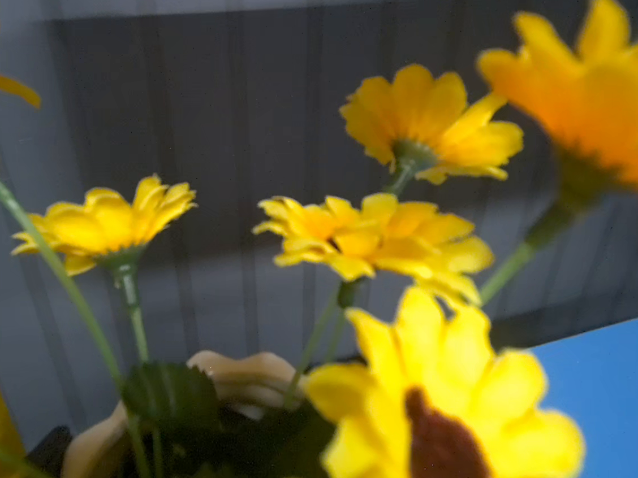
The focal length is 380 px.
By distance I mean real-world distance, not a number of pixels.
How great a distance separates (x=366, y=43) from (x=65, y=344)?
12.62 inches

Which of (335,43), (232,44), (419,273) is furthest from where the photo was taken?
(335,43)

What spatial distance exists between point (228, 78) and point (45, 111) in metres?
0.122

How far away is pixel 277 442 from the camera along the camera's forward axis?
3.41 inches

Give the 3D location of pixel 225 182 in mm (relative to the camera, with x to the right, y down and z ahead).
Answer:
(-72, -41, 281)

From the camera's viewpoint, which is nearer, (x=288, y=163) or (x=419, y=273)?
(x=419, y=273)

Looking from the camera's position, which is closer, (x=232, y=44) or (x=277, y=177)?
(x=232, y=44)

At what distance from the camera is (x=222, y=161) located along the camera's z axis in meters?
0.274

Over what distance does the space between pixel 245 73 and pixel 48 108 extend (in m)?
0.132

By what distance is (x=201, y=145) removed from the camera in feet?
0.861

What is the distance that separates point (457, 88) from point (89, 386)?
13.49 inches

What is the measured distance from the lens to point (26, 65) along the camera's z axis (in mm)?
197

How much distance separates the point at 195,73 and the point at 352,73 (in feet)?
0.384

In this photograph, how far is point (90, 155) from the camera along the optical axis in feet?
0.760

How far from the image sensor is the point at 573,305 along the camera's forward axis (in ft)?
1.739

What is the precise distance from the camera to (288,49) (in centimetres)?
26.4

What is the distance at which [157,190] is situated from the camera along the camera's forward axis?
4.54 inches

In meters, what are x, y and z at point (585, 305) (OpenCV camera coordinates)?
(0.307, 0.073, 0.537)

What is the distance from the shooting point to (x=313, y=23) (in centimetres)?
26.5

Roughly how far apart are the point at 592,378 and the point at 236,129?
257mm

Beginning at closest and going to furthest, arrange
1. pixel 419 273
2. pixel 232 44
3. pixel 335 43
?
pixel 419 273, pixel 232 44, pixel 335 43

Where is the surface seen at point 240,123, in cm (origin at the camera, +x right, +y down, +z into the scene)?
(-5.9, -7.9, 26.9)

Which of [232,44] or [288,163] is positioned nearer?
[232,44]
